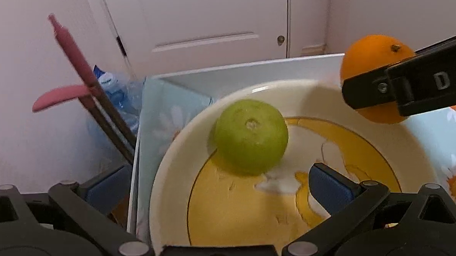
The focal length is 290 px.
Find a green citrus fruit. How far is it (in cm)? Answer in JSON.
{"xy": [251, 131], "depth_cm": 18.8}
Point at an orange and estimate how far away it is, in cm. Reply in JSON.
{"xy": [370, 53], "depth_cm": 14.9}
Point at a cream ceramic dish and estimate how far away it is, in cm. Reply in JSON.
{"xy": [199, 205], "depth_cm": 20.0}
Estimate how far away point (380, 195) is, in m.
0.083
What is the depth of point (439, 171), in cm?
19.2
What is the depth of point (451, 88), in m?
0.069
